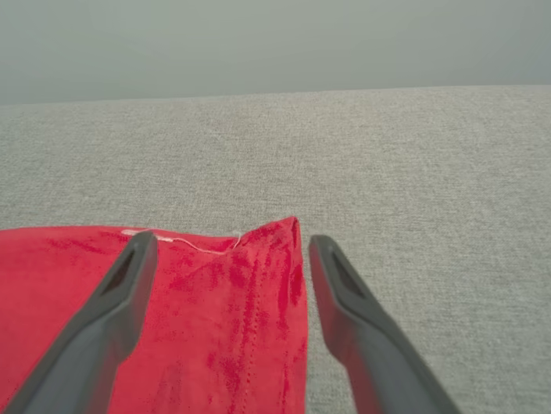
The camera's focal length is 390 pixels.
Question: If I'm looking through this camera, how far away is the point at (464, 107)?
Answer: Approx. 0.305 metres.

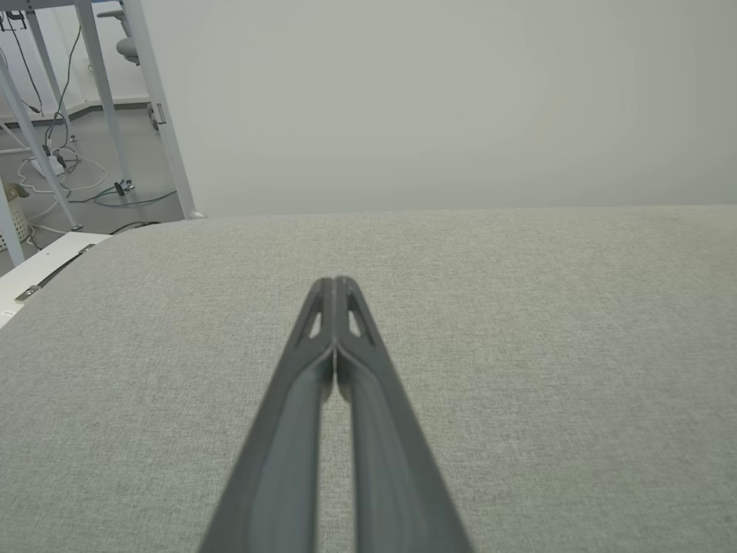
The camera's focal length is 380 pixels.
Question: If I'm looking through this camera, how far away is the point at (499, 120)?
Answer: Approx. 0.633 metres.

